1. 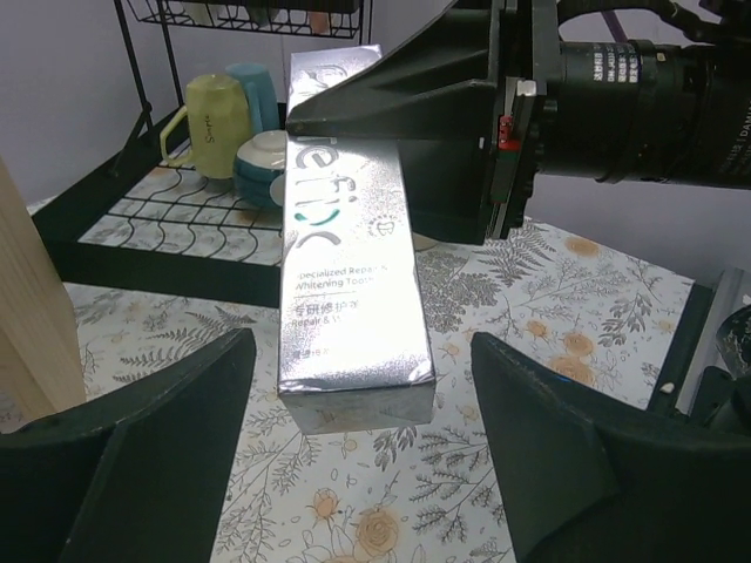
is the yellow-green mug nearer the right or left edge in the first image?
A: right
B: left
B
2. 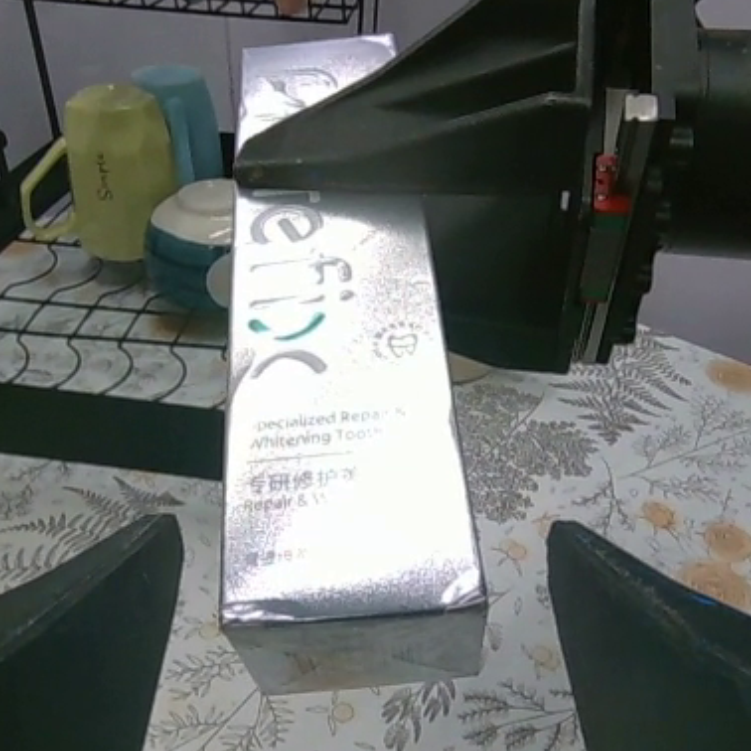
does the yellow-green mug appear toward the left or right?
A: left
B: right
A
